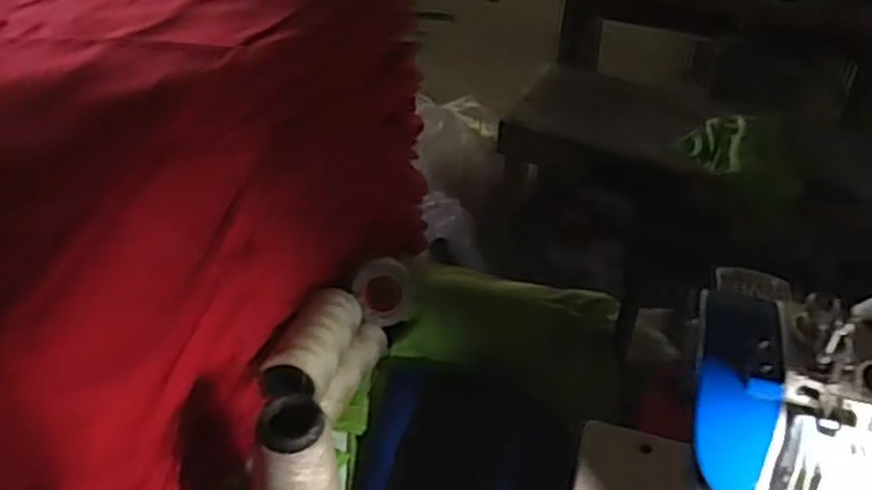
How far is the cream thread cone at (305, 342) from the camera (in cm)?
67.4
